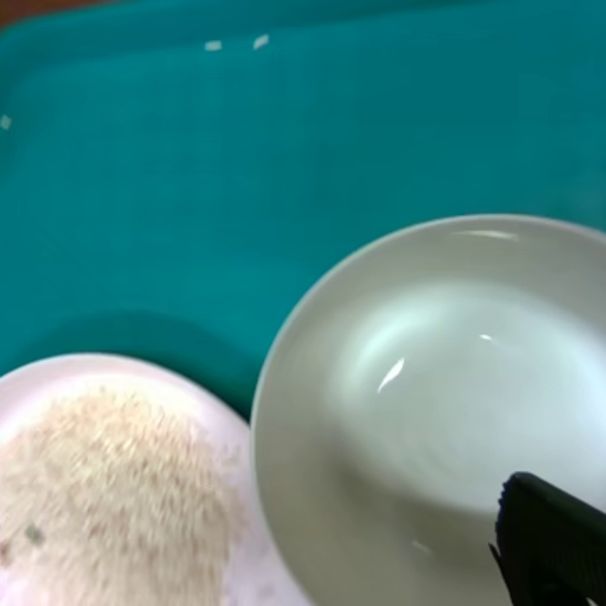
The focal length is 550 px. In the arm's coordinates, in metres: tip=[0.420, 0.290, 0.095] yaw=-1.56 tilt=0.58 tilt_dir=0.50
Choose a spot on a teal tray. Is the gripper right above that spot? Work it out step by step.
Teal tray: pixel (191, 142)
Where the gripper would land: (314, 436)
Gap right in the picture ≈ -0.055 m
Gap up in the picture ≈ 0.108 m
Picture right, in the arm's axes = (cos(yaw), sin(yaw)) = (cos(-1.56), sin(-1.56)) = (0.011, -1.000)
Picture up, in the arm's axes = (-sin(yaw), cos(yaw)) = (1.000, 0.011)
Move = gap right × picture right + gap up × picture up = -0.055 × (0.011, -1.000) + 0.108 × (1.000, 0.011) = (0.107, 0.056) m
New position = tip + move = (0.420, 0.290) + (0.107, 0.056) = (0.527, 0.346) m
Length of the move = √(0.107² + 0.056²) = 0.121 m
Lined up (within 0.02 m)? 0.121 ≥ 0.02, so no
